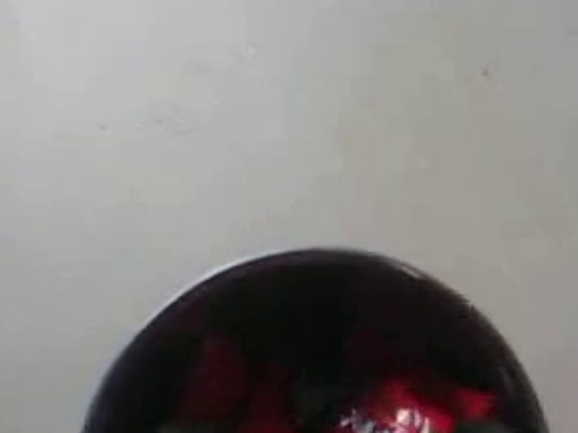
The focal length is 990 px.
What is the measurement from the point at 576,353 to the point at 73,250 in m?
0.117

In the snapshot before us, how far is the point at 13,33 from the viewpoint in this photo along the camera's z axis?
0.248 meters

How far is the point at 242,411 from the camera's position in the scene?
0.172 m

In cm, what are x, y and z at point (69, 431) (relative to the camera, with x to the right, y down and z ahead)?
(-4.8, 4.7, 21.9)

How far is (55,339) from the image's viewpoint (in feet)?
0.739

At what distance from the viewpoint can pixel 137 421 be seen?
0.506 feet

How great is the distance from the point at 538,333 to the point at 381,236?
4.2 centimetres

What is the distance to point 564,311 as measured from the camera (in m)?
0.223

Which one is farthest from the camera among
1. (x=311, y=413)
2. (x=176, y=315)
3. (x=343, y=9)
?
(x=343, y=9)

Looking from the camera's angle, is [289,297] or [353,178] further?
[353,178]

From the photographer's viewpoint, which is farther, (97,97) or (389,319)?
(97,97)

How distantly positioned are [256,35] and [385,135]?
0.041m

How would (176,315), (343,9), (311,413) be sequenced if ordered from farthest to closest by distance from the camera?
(343,9) → (311,413) → (176,315)

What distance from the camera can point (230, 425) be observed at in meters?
0.170

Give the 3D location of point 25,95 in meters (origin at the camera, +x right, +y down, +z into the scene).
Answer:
(-0.063, -0.029, 0.243)

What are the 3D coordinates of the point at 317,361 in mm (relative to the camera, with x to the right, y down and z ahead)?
(5, 27, 182)

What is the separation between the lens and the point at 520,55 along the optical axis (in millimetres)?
242

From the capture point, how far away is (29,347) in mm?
225

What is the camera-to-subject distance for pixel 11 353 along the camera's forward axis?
0.224 m

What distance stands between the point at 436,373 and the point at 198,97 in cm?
10.6

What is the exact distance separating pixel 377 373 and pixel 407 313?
0.022 m

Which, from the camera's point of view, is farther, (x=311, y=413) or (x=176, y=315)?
(x=311, y=413)
